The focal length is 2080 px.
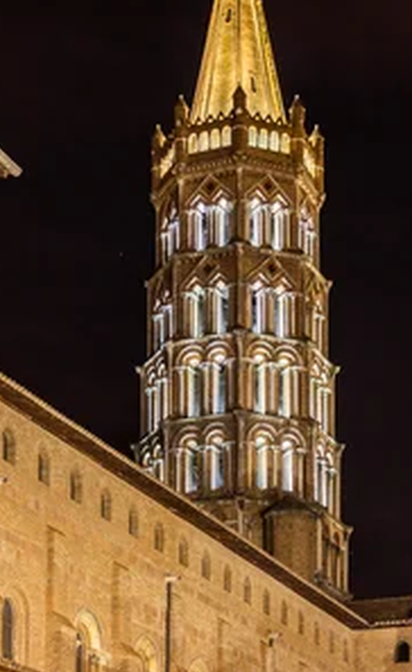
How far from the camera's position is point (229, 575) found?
58.1 m

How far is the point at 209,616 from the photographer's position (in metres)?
55.7

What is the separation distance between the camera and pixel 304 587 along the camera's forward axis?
66.1 metres

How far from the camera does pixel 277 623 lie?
6274 centimetres

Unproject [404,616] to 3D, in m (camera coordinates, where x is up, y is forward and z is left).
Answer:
(-10.41, 76.87, -7.34)

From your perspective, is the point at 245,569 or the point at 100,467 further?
the point at 245,569

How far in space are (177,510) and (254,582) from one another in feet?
25.6

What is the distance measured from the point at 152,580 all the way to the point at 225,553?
6.88 m

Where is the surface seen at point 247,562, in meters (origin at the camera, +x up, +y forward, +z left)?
(-6.57, 60.15, -1.22)

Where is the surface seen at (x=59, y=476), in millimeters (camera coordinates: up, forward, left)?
(-3081, 45444, 3206)

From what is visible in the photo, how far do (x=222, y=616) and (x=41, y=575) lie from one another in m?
13.6

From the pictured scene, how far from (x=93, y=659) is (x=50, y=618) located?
10.7 feet

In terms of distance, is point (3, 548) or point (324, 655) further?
point (324, 655)

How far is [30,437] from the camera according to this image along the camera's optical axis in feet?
143

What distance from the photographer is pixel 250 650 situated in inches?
2321

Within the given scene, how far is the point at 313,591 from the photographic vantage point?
67.3 m

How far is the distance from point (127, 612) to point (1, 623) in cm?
862

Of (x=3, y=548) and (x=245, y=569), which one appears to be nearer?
(x=3, y=548)

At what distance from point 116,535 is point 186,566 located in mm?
5570

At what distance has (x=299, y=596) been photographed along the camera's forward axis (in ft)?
217

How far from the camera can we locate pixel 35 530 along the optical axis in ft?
144
